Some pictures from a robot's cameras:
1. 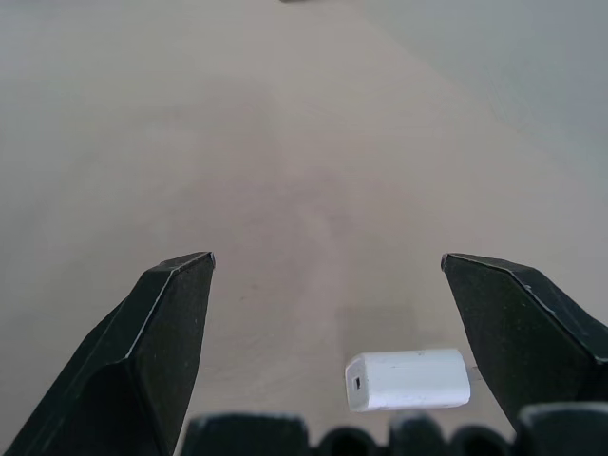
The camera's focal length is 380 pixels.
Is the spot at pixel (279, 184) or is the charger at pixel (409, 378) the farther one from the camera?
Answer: the spot at pixel (279, 184)
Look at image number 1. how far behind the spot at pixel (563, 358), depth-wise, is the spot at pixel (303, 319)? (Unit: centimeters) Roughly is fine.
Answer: 13 centimeters
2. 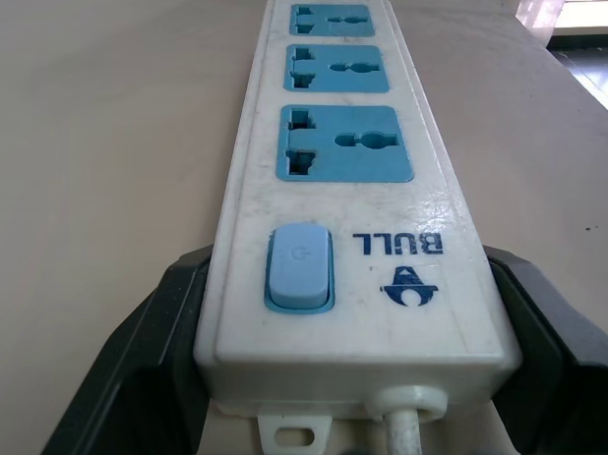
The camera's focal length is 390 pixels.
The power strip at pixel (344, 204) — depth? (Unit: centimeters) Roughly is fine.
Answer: 8 centimeters
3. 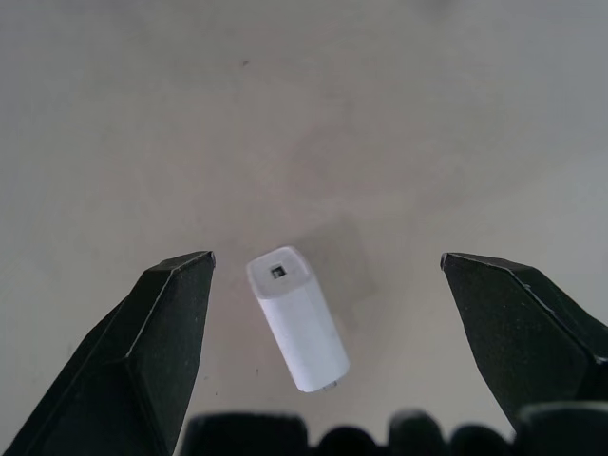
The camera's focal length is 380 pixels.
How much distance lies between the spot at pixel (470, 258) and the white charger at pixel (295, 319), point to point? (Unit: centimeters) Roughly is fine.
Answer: 6 centimeters
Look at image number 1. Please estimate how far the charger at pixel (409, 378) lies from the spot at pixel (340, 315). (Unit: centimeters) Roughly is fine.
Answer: 5 centimeters
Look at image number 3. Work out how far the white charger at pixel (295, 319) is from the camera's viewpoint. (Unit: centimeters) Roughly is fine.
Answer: 13 centimeters
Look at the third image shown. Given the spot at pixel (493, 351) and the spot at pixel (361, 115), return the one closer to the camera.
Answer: the spot at pixel (493, 351)
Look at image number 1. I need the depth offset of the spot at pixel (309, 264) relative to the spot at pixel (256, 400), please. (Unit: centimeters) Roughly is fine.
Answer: 5 centimeters
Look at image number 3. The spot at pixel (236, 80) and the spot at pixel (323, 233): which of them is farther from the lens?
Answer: the spot at pixel (323, 233)
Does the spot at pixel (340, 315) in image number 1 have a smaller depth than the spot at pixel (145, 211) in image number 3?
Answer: no
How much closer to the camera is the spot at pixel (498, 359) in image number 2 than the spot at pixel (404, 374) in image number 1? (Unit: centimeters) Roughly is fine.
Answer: 9 centimeters
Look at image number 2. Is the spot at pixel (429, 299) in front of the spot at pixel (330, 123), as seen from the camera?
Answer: yes
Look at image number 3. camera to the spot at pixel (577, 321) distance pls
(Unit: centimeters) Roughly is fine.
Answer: 6 centimeters
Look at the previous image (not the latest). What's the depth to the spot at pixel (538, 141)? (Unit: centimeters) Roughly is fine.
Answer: 15 centimeters
